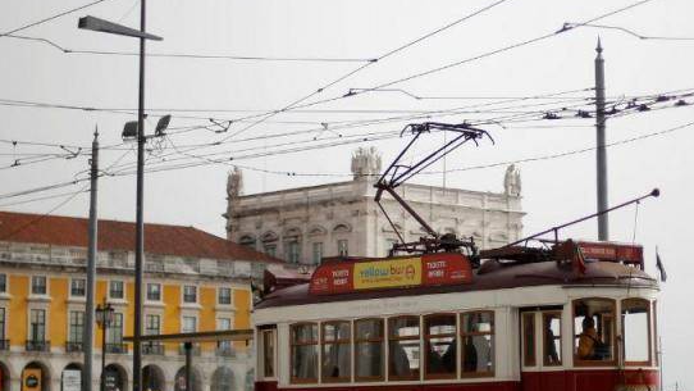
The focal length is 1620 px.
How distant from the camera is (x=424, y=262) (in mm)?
20310

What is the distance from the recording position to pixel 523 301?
1909cm

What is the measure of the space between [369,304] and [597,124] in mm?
5967

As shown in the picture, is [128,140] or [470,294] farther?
[128,140]

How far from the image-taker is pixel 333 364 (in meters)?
21.5

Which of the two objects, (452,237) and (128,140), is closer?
(452,237)

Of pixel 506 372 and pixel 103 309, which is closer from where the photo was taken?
pixel 506 372

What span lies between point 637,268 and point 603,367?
5.08ft

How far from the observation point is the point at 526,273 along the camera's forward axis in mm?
19228

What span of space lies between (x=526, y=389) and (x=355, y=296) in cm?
306

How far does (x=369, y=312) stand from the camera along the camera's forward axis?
822 inches

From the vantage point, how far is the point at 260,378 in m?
23.0

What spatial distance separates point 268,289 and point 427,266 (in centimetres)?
391

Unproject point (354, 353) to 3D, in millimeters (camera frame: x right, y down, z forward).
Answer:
(95, 2048, 21162)

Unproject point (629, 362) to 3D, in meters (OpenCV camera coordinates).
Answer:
(3.34, 1.97, 19.06)

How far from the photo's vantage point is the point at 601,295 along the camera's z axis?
1891 cm

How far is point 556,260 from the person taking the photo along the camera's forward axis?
1947 cm

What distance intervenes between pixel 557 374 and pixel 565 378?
0.11 m

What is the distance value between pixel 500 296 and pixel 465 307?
22.7 inches

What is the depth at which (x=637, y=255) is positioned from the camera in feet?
65.6

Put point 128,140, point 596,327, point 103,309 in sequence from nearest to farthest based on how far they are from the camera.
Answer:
point 596,327
point 128,140
point 103,309

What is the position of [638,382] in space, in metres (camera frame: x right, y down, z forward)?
(3.45, 2.22, 19.08)

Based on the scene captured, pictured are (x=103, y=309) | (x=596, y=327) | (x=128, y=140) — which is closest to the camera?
(x=596, y=327)
